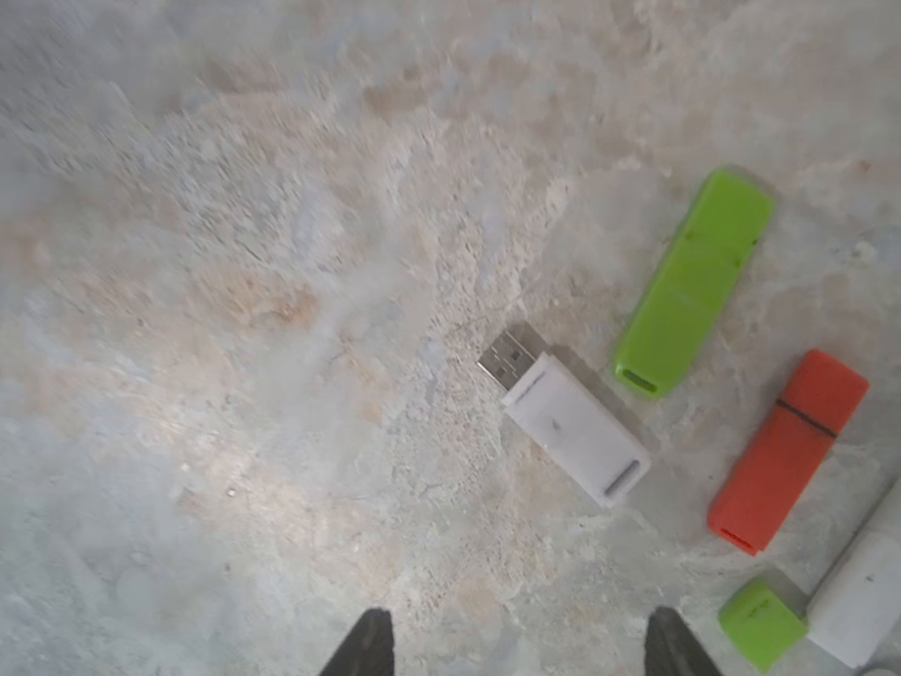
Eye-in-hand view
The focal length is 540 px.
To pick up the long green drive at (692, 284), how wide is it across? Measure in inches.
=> 0.8 inches
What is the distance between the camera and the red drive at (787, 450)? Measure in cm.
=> 15.2 centimetres
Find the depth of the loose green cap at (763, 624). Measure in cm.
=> 15.6 centimetres
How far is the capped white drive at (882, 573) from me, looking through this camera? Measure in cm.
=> 15.5 centimetres
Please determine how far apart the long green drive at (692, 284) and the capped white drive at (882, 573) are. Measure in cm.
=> 9.6 centimetres
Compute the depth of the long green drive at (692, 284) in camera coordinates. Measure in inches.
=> 5.7 inches
